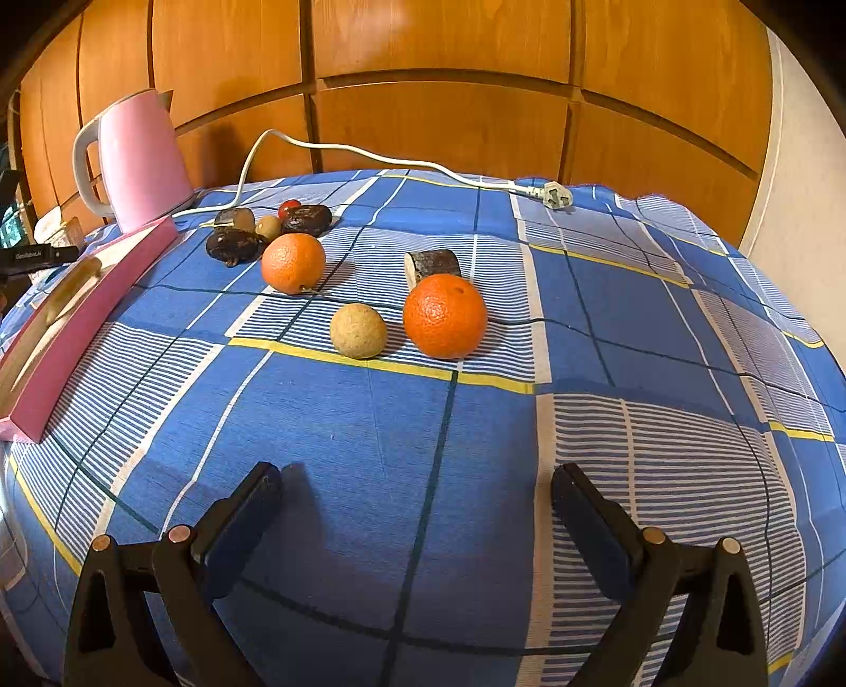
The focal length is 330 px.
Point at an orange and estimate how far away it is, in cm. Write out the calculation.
Position in the image: (444, 313)
Endpoints: (415, 287), (476, 347)
Size in pixels = √((476 − 415)² + (347 − 287)²) = 86 px
True size ≈ 3.8 cm
Distance = focal length × true size / size in pixels = 330 × 3.8 / 86 = 14.6 cm
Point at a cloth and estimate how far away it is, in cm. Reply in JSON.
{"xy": [638, 354], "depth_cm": 15.7}
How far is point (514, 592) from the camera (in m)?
0.079
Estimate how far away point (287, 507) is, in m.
0.101
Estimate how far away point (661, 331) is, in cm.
17.3
